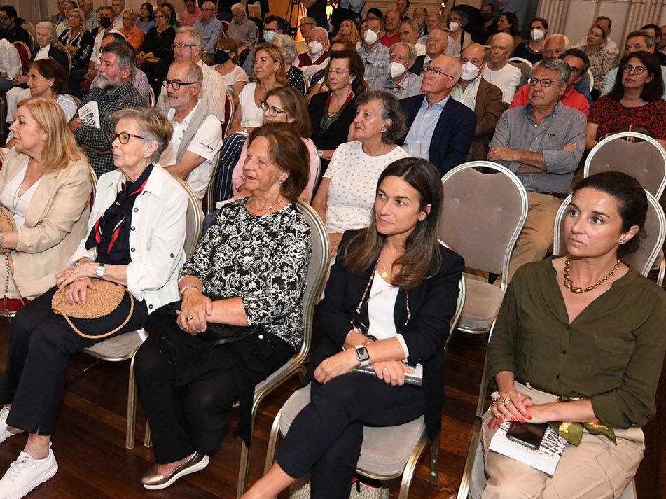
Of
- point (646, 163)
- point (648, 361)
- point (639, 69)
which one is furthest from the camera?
point (639, 69)

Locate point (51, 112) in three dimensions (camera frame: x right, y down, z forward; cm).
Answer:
(-123, -60, 282)

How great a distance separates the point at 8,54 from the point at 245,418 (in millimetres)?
6461

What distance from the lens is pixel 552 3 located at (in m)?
10.5

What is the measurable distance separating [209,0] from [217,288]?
965 centimetres

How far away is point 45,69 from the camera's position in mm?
4032

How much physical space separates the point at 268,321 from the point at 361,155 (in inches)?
49.2

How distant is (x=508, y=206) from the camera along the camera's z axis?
10.2ft

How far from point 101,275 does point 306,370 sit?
888 mm

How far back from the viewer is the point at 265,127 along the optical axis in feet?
8.55

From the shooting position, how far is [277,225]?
97.0 inches

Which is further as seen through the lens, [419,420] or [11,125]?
[11,125]

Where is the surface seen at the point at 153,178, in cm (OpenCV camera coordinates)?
(-71, -28, 262)

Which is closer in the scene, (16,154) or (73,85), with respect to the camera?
(16,154)

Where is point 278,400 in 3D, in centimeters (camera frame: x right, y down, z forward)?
(-26, 69, 315)

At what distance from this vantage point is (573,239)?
2.13m

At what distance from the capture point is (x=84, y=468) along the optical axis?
261 centimetres

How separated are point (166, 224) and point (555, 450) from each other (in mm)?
1538

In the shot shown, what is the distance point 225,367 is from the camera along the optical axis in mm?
2395

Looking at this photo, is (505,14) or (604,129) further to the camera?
(505,14)

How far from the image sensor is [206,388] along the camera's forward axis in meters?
2.35

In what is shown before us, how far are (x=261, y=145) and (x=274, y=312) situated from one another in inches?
23.4

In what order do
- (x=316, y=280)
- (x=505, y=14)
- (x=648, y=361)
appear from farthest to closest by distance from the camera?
(x=505, y=14)
(x=316, y=280)
(x=648, y=361)
